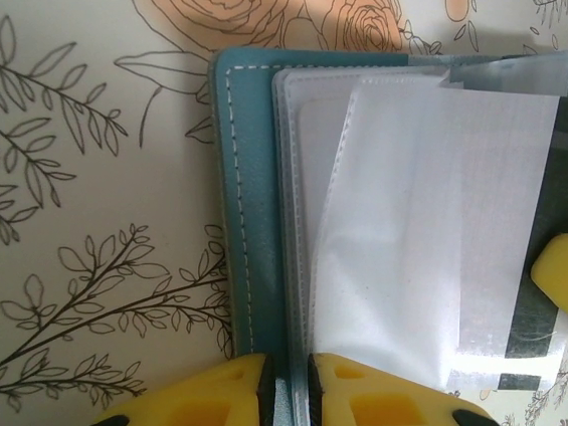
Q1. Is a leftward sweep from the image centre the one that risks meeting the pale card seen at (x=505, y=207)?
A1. no

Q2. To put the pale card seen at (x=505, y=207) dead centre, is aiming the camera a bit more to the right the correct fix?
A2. yes

